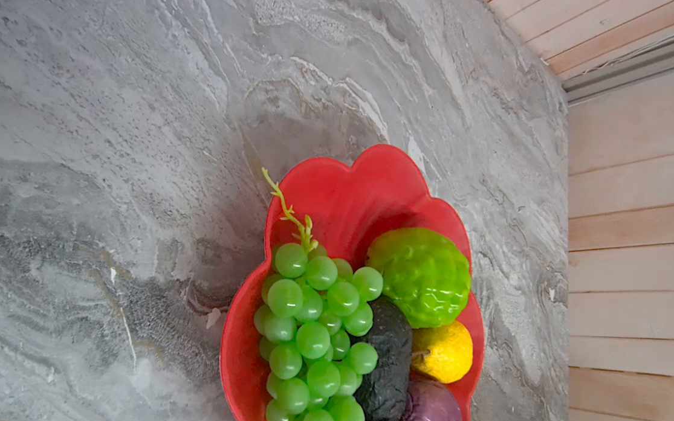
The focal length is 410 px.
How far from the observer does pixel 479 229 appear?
485 millimetres

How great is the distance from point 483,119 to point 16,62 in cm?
45.9

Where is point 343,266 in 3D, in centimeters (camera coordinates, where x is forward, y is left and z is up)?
(24.1, -0.3, -3.2)

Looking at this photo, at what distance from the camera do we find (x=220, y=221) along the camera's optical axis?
0.249 meters

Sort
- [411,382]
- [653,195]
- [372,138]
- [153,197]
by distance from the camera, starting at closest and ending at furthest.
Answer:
[153,197] < [411,382] < [372,138] < [653,195]

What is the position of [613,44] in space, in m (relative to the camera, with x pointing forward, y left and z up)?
(0.706, -0.413, 0.226)

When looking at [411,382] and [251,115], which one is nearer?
[251,115]

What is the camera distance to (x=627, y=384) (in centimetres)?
65.7

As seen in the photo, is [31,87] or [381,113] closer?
[31,87]

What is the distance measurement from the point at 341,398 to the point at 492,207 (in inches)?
13.86

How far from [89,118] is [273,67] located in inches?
5.19

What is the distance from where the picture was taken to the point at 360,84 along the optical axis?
36.4 centimetres

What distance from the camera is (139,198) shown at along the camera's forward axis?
0.710 feet

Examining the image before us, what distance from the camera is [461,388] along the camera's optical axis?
0.335 meters

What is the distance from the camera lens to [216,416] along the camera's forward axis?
0.226 m

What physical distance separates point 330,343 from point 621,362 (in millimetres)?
648

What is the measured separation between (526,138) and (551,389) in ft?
1.099

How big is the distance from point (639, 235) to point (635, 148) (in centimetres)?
13.1

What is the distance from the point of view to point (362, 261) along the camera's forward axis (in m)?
0.329

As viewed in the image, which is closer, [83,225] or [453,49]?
[83,225]

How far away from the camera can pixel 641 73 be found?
2.372 feet

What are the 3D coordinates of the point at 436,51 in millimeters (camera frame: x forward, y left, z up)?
(458, -98, 148)

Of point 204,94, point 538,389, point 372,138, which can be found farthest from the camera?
point 538,389
